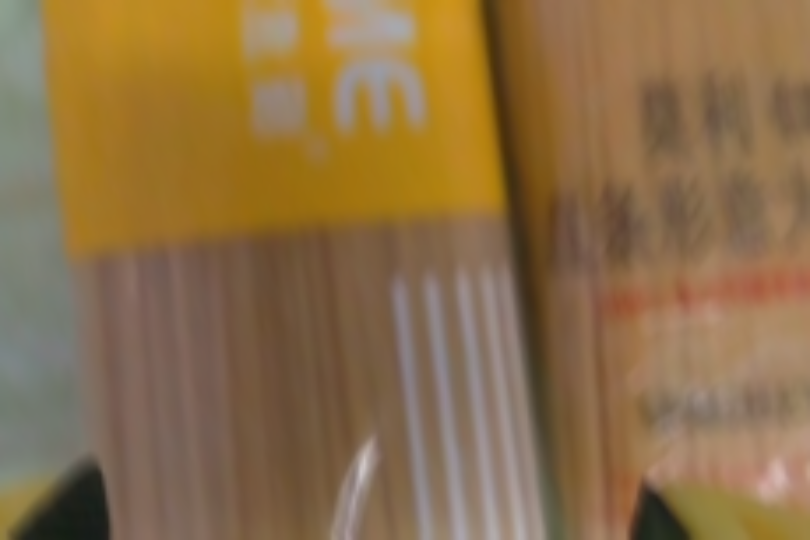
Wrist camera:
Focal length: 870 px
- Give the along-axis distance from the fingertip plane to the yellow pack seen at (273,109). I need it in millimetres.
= 65
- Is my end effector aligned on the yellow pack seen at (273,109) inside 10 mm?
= no
